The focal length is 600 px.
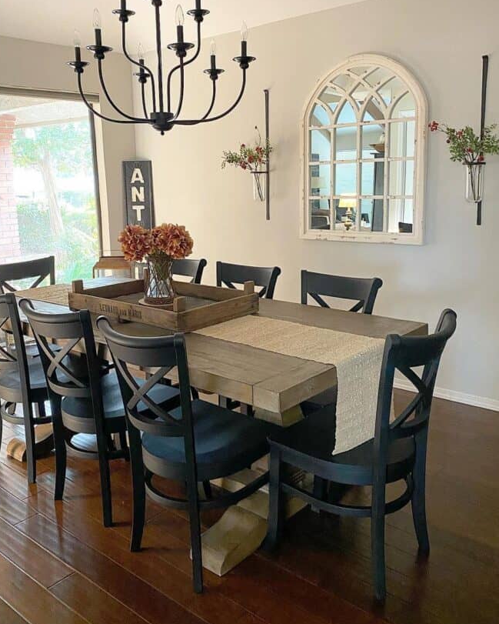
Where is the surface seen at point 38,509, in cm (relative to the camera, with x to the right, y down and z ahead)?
(-94, 88, 266)

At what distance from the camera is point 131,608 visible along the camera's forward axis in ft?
6.70

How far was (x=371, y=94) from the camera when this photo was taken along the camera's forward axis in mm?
3857

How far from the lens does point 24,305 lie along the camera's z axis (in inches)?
97.3

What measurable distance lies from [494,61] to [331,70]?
3.49 feet

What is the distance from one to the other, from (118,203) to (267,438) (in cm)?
369

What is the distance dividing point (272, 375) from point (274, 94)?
9.78 feet

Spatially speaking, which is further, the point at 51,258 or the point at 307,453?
the point at 51,258

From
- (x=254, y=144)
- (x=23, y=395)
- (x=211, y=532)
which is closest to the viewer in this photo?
(x=211, y=532)

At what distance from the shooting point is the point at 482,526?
2.50 metres

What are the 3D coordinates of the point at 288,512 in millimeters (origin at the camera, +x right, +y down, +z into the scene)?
(165, 849, 2546)

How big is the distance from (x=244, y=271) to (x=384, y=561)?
73.3 inches

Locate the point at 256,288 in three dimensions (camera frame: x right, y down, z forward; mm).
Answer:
(46, -162, 4047)

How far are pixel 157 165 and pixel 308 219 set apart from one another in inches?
68.3

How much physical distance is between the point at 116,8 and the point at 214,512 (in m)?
3.80

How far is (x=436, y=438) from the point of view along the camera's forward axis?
3.32 metres

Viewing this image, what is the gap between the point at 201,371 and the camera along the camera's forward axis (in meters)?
2.06

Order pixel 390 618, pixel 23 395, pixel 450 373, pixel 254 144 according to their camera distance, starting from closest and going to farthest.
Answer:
pixel 390 618
pixel 23 395
pixel 450 373
pixel 254 144

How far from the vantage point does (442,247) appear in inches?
147

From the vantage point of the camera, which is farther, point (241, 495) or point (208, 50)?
point (208, 50)

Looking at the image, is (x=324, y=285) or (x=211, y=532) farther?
(x=324, y=285)

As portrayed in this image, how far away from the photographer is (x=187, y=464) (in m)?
2.05

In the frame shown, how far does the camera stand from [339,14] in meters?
3.92
